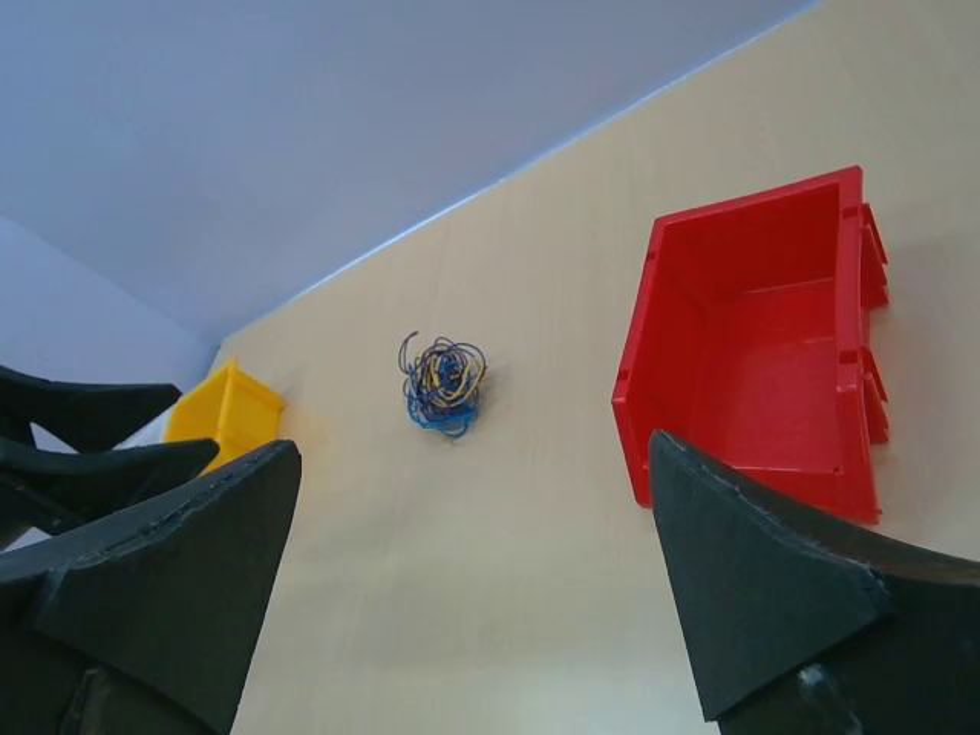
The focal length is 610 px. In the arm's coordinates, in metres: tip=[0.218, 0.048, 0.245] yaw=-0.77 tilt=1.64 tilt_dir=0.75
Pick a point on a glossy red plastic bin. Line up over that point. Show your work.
Glossy red plastic bin: pixel (751, 363)
Where the gripper would land: (776, 689)
Offset right in the image ≈ 0.047 m, ignoring height (the point only appears left of the landing spot because of the viewpoint)
Offset up in the image ≈ 0.177 m
Image right, in the arm's axes = (cos(yaw), sin(yaw)) = (cos(-0.77), sin(-0.77)) = (0.718, -0.696)
Image up, in the arm's axes = (-sin(yaw), cos(yaw)) = (0.696, 0.718)
Move = offset right * image right + offset up * image up = 0.047 * (0.718, -0.696) + 0.177 * (0.696, 0.718) = (0.157, 0.094) m
Goal = tip + move = (0.218, 0.048) + (0.157, 0.094) = (0.375, 0.142) m
Length of the move = sqrt(0.157^2 + 0.094^2) = 0.183 m
Lined up already (within 0.02 m)? 0.183 >= 0.02, so no
